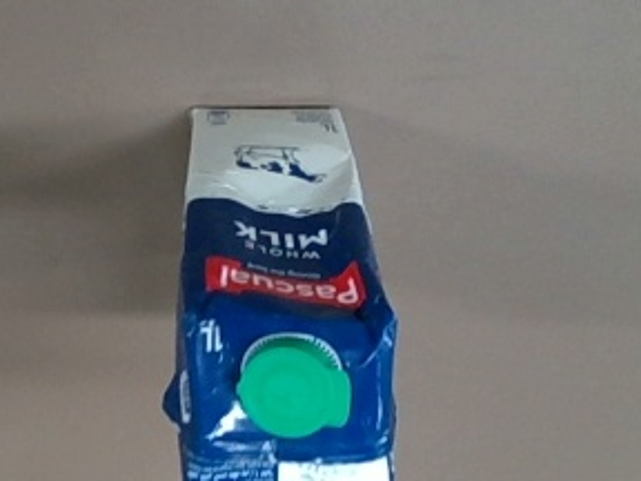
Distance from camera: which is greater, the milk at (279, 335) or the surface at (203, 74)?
The surface at (203, 74).
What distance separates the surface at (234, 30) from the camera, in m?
Around 0.419 meters.
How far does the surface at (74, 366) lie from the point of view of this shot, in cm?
Around 48.8 centimeters.
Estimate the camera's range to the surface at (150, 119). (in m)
Around 0.432 meters.
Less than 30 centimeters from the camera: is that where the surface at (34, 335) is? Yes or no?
No.
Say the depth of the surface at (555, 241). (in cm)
Around 49.0 centimeters.
